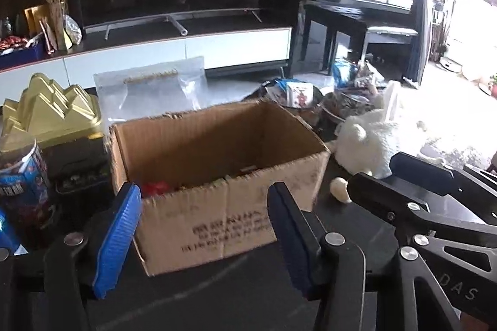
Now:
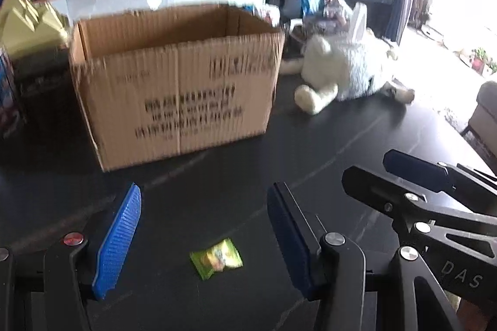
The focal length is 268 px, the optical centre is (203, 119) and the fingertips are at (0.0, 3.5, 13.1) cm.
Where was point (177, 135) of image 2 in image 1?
[221, 246]
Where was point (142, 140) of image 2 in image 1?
[188, 253]
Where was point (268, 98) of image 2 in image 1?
[309, 204]
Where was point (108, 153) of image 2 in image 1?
[154, 265]
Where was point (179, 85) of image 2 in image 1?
[226, 211]
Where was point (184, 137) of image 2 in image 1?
[228, 247]
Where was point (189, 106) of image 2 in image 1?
[235, 225]
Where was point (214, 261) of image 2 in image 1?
out of view
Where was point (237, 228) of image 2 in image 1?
[276, 328]
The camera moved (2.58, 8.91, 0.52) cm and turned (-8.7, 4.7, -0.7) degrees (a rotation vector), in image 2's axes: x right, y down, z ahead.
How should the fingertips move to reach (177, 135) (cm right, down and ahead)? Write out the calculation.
In image 1: (221, 246)
Lens distortion: too large to triangulate
Depth ≈ 31.7 cm
Right of the camera = (x − centre x) × depth ÷ focal length = (177 − 203) × 31.7 ÷ 268 = -3.1 cm
Down from the camera = (y − centre y) × depth ÷ focal length = (135 − 119) × 31.7 ÷ 268 = 1.9 cm
From the fingertips = (right, down, depth) − fingertips = (-3.1, 1.9, 31.7) − (0.0, 3.5, 13.1) = (-3.1, -1.6, 18.6) cm
Between the fingers? no
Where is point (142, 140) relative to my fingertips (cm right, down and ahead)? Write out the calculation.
In image 1: (188, 253)
Lens distortion: too large to triangulate
Depth ≈ 30.2 cm
Right of the camera ≈ -7.1 cm
Down from the camera ≈ 2.4 cm
From the fingertips = (right, down, depth) − fingertips = (-7.1, 2.4, 30.2) − (0.0, 3.5, 13.1) = (-7.1, -1.1, 17.1) cm
Between the fingers? no
